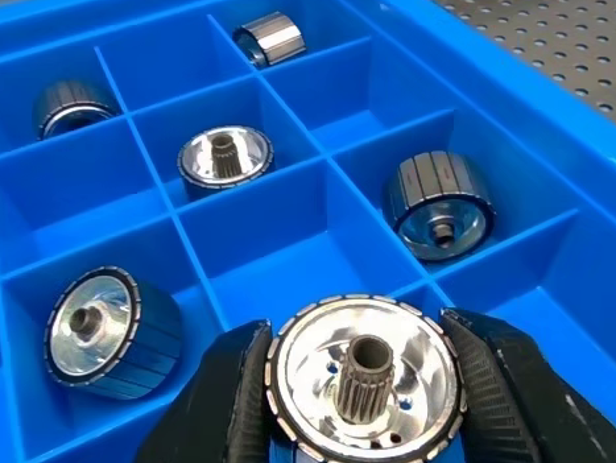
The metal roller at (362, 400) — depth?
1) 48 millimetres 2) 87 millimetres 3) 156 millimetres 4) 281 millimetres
2
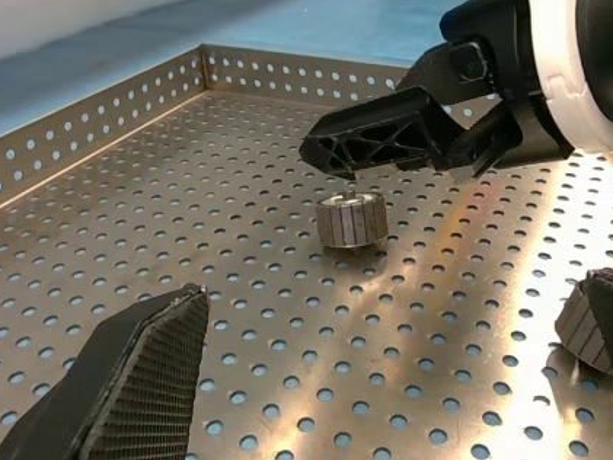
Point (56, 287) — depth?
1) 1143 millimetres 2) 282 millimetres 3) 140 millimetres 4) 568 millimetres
2
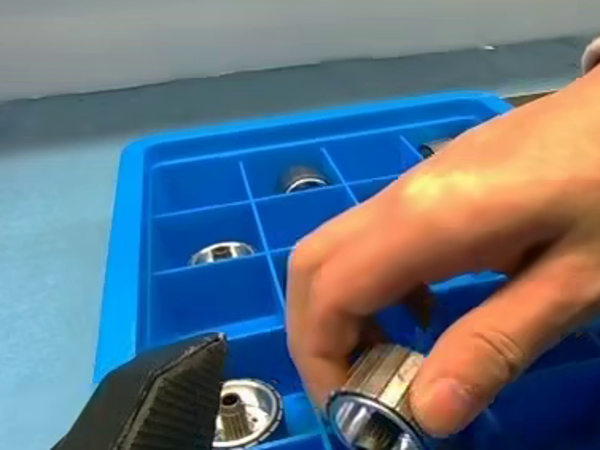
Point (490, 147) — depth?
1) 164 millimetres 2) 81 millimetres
1
